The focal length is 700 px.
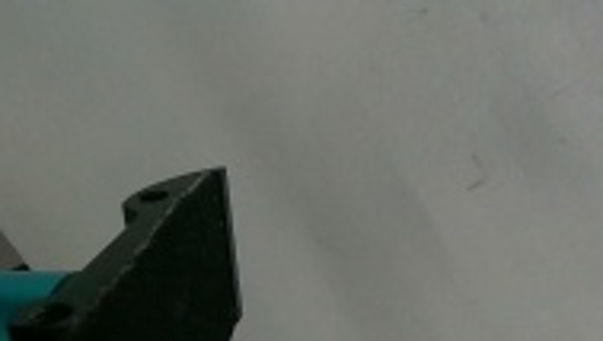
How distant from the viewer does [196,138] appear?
6.39 inches

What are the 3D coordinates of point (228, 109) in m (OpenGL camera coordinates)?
(-0.015, 0.013, -0.161)

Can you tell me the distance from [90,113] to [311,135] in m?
0.048

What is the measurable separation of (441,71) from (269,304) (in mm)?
68

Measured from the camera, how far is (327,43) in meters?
0.156

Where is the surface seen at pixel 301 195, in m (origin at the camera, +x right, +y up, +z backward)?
(0.001, -0.006, -0.163)

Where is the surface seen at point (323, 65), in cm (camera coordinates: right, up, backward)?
(0.6, 2.3, -15.7)

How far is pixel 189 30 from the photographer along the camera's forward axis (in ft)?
0.519

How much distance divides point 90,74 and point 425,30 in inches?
2.89

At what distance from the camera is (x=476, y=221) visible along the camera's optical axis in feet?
0.527

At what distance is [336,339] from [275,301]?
0.017m

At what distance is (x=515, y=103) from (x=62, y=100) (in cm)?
10.0

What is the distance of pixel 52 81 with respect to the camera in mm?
163

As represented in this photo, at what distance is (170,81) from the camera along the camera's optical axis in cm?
16.1

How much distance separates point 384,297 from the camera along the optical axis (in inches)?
6.53

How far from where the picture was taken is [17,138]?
0.544 feet

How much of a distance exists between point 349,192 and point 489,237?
35mm

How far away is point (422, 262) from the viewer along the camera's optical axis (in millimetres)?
163
